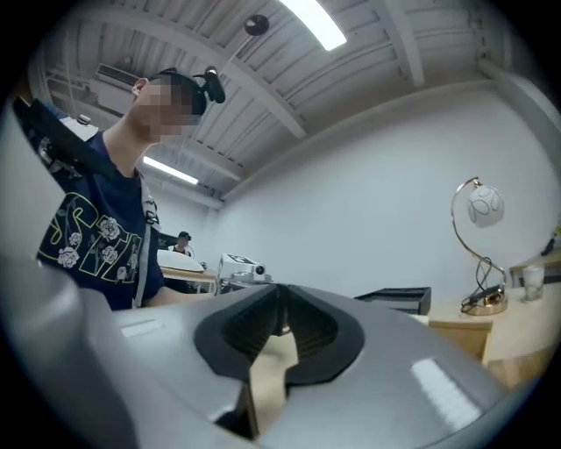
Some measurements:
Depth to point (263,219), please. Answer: Looks like 6.6 ft.
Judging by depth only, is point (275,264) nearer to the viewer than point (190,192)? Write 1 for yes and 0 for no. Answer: 1
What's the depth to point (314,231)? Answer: Roughly 4.5 ft from the viewpoint.
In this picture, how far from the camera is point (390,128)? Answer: Approximately 3.3 ft.
